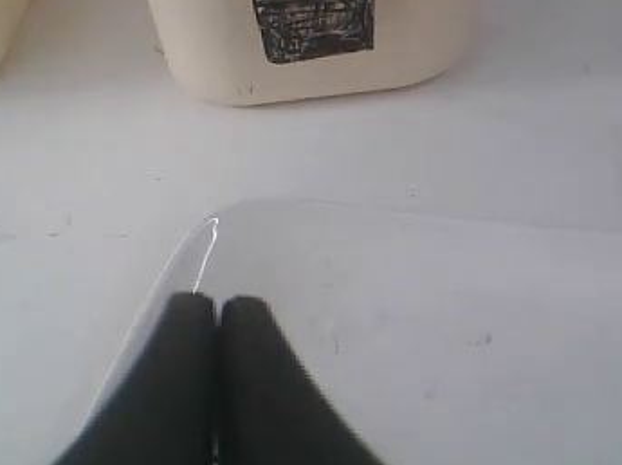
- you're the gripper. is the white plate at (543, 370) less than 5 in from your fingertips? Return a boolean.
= False
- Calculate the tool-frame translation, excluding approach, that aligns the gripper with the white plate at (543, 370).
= Right 4.6 in / down 4.7 in
